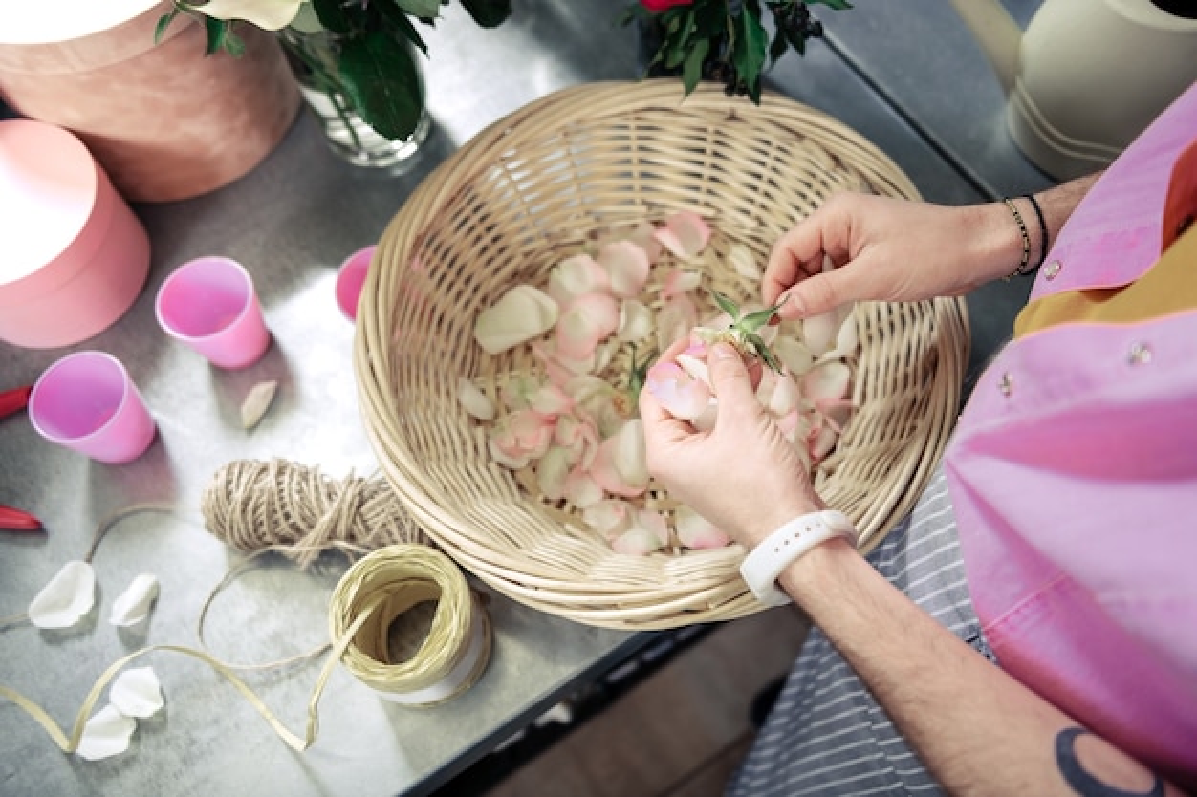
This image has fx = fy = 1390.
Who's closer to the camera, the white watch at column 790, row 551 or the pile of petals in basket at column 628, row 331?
I'd say the white watch.
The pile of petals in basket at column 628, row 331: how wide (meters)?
I'd put it at 0.299 m.
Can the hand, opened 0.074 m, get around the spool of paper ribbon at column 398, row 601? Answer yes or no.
no
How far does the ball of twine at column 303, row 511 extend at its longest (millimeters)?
Probably 154 mm.
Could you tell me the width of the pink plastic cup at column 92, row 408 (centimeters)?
7.2 cm, roughly.
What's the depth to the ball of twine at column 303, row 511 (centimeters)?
Around 96.4 cm.
